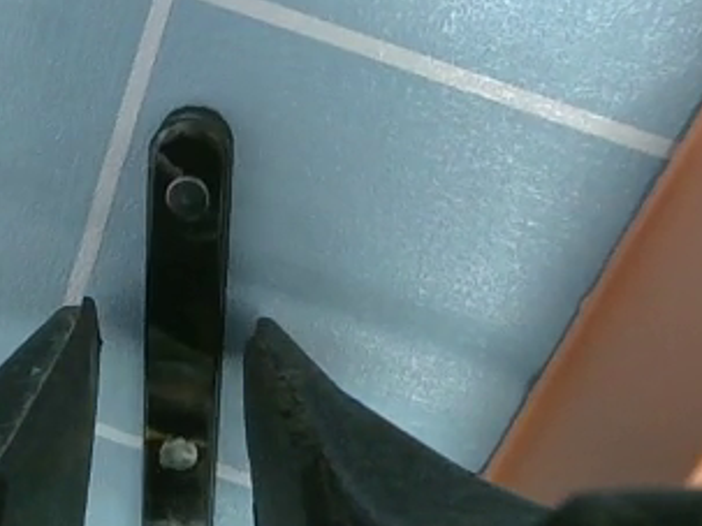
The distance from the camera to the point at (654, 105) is 138 mm.
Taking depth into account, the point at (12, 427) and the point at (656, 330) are 88 mm apart.
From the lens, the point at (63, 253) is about 146 mm away.
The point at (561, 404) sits 150 mm from the camera.
